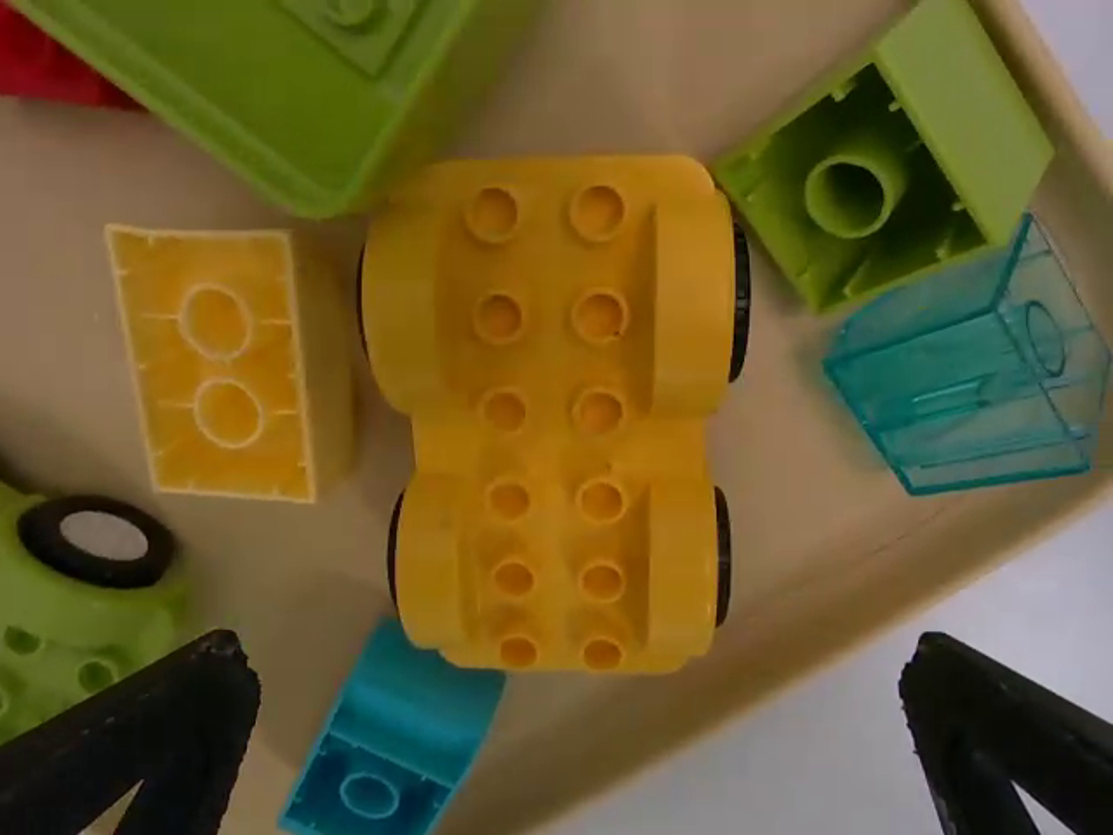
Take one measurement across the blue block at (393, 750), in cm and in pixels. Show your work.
True size ≈ 3.2 cm
Endpoints: (327, 719), (461, 782)
Size in the image = √((461 − 327)² + (782 − 719)²) = 148 px
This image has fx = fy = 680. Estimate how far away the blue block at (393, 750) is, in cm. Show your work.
Depth = focal length × true size / size in the image = 680 × 3.2 / 148 = 14.7 cm
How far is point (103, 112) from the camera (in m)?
0.127
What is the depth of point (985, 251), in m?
0.095
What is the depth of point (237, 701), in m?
0.091
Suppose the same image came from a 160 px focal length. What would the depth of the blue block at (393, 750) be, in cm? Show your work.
Depth = focal length × true size / size in the image = 160 × 3.2 / 148 = 3.5 cm
